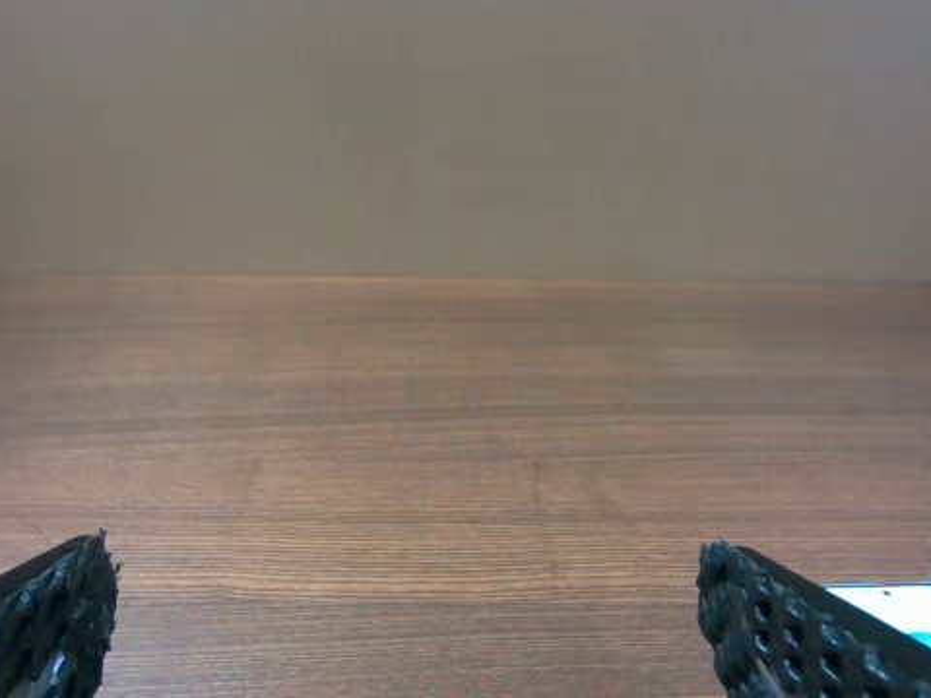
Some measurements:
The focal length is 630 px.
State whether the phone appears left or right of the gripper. I'd say right.
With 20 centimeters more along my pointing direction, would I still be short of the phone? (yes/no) No
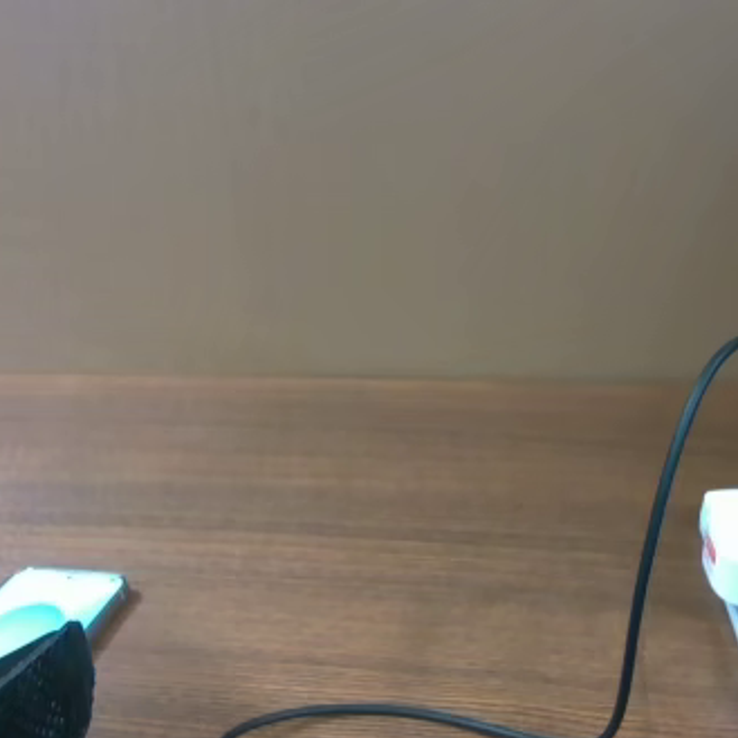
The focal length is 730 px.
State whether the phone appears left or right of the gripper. I'd say left.
